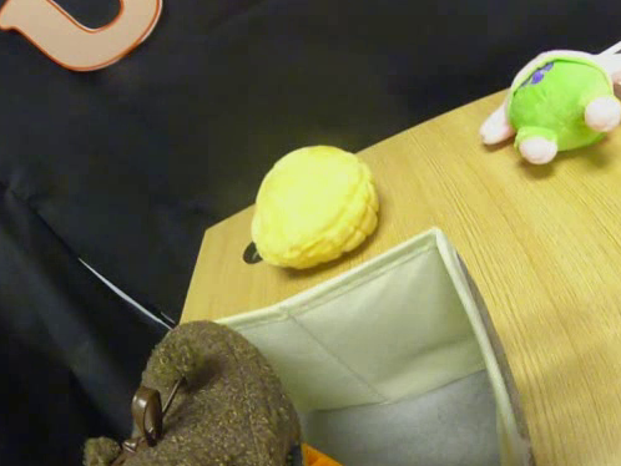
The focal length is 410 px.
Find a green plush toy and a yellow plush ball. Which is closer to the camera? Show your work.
Green plush toy: at (559, 110), depth ~ 29.0 cm
Yellow plush ball: at (314, 218), depth ~ 41.3 cm
Comparison: 29.0 < 41.3
Answer: green plush toy
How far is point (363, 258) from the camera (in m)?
0.45
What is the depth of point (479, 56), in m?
0.51
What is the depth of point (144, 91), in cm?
62.0
